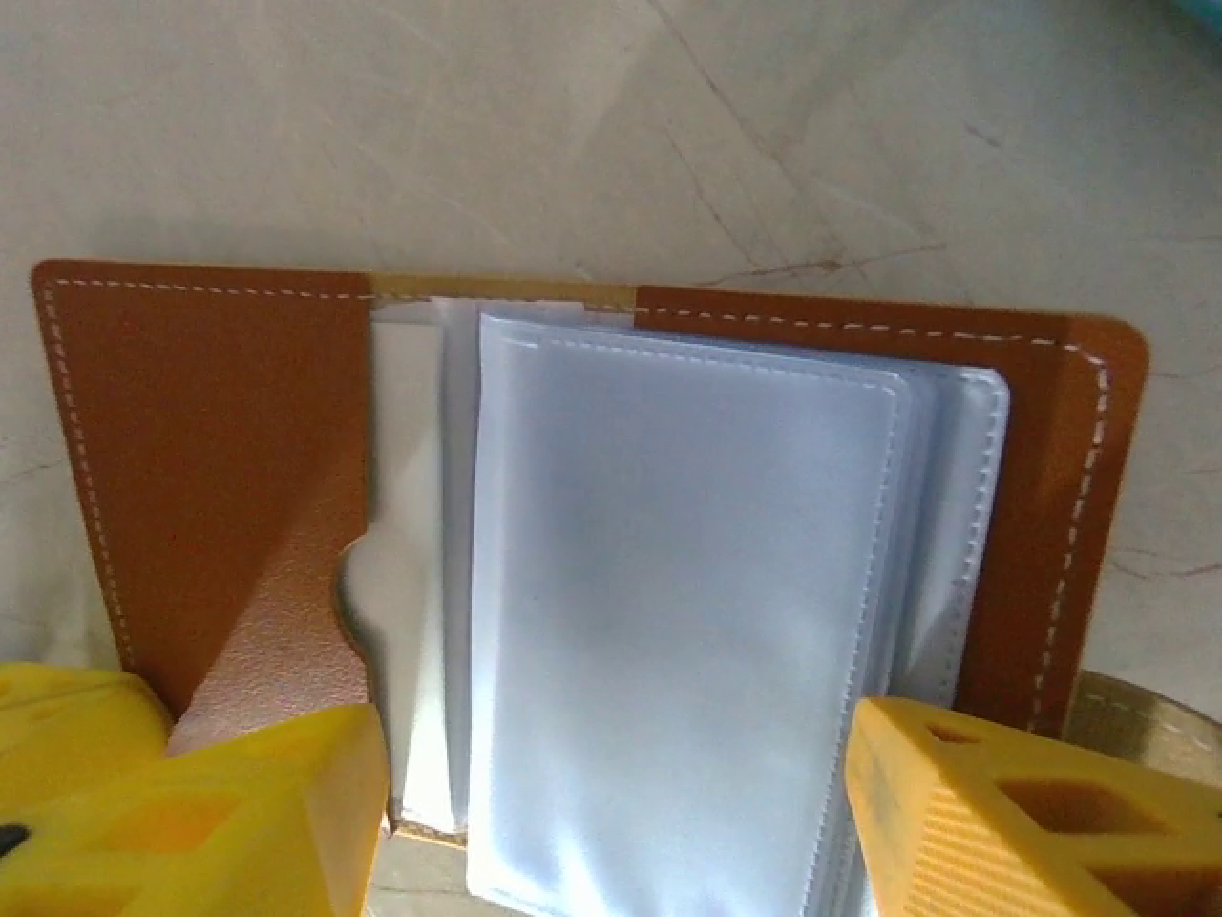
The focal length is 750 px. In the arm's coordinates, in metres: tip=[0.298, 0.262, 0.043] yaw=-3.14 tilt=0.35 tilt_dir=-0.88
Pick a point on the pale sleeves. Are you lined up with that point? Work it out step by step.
Pale sleeves: at (688, 612)
Going straight down, the gripper lands at: (630, 705)
Offset right in the picture ≈ 0.008 m
Offset up in the picture ≈ 0.015 m
Picture right, in the arm's axes = (cos(yaw), sin(yaw)) = (cos(-3.14), sin(-3.14)) = (-1.000, -0.002)
Picture up, in the arm's axes = (-sin(yaw), cos(yaw)) = (0.002, -1.000)
Move = offset right * picture right + offset up * picture up = 0.008 * (-1.000, -0.002) + 0.015 * (0.002, -1.000) = (-0.008, -0.015) m
Goal = tip + move = (0.298, 0.262) + (-0.008, -0.015) = (0.290, 0.247) m
Length of the move = sqrt((-0.008)^2 + (-0.015)^2) = 0.017 m
Lined up (within 0.02 m)? 0.017 < 0.02, so yes
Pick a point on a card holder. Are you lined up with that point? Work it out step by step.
Card holder: at (210, 459)
Going straight down, the gripper lands at: (630, 705)
Offset right in the picture ≈ -0.074 m
Offset up in the picture ≈ 0.030 m
Picture right, in the arm's axes = (cos(yaw), sin(yaw)) = (cos(-3.14), sin(-3.14)) = (-1.000, -0.002)
Picture up, in the arm's axes = (-sin(yaw), cos(yaw)) = (0.002, -1.000)
Move = offset right * picture right + offset up * picture up = -0.074 * (-1.000, -0.002) + 0.030 * (0.002, -1.000) = (0.074, -0.030) m
Goal = tip + move = (0.298, 0.262) + (0.074, -0.030) = (0.372, 0.232) m
Length of the move = sqrt(0.074^2 + (-0.030)^2) = 0.080 m
Lined up (within 0.02 m)? 0.080 >= 0.02, so no
